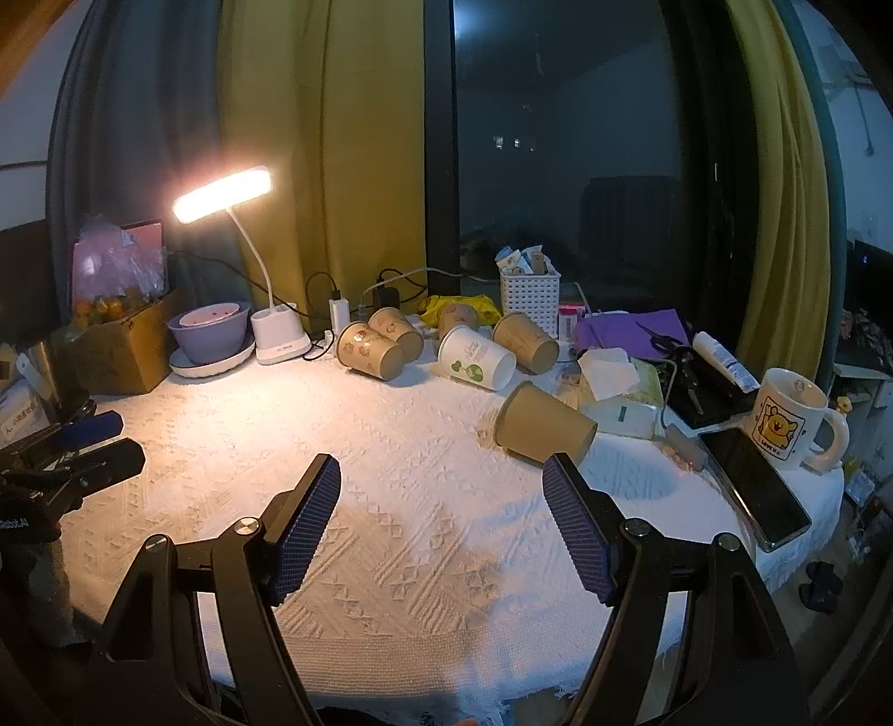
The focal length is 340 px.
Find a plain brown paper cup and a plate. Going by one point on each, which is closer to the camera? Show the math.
Plain brown paper cup: at (537, 427), depth ≈ 28.9 cm
Plate: at (181, 364), depth ≈ 48.6 cm
Comparison: 28.9 < 48.6
Closer: plain brown paper cup
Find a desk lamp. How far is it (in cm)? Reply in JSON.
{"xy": [280, 336], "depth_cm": 57.8}
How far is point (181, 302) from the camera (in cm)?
54.5
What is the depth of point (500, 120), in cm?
57.8
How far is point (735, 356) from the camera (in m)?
0.755
